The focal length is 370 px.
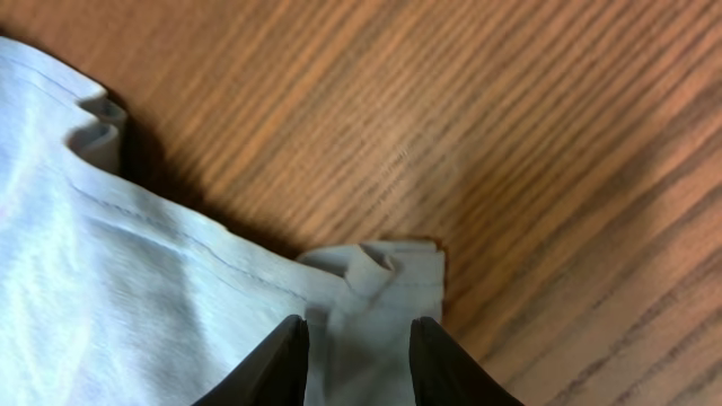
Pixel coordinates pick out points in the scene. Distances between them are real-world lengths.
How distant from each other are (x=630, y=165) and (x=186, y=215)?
13.1cm

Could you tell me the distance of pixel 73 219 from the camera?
11.1 centimetres

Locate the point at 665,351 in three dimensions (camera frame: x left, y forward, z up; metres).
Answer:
(-0.083, 0.097, -0.040)

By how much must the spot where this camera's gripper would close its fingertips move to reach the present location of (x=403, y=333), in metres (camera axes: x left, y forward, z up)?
(-0.014, 0.016, -0.005)

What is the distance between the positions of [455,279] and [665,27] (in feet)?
0.289

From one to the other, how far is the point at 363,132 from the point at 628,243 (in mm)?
82

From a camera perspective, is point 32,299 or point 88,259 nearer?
point 88,259

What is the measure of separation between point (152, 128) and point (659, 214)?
170mm

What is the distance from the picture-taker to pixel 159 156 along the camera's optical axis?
5.55 inches

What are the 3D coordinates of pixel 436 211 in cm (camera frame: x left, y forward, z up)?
(-2.4, 11.3, -0.3)

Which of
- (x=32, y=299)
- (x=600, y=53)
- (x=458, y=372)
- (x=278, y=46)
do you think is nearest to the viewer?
(x=458, y=372)

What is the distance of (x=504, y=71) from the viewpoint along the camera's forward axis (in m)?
0.107

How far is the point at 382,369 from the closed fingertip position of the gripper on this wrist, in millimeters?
24

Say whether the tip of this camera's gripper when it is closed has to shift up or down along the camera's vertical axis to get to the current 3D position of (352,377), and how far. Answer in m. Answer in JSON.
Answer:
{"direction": "down", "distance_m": 0.019}

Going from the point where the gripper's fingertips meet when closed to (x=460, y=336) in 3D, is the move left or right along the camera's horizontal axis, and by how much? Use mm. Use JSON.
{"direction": "right", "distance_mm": 32}

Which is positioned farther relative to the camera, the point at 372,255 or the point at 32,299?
the point at 32,299

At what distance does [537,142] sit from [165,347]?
12.6 cm

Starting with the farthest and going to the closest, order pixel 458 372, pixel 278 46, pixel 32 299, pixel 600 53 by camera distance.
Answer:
pixel 32 299 → pixel 278 46 → pixel 600 53 → pixel 458 372

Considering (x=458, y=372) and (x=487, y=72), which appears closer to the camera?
(x=458, y=372)

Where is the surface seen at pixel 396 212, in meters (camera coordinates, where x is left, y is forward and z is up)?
(-0.012, 0.117, -0.004)

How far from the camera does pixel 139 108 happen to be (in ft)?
0.470

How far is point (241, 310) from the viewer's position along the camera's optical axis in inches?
4.46

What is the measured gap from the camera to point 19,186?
16.0cm

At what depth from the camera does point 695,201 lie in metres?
0.095

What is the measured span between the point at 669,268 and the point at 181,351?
14.1 centimetres

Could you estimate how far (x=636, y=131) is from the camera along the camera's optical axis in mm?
98

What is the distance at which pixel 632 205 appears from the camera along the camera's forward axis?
99 mm
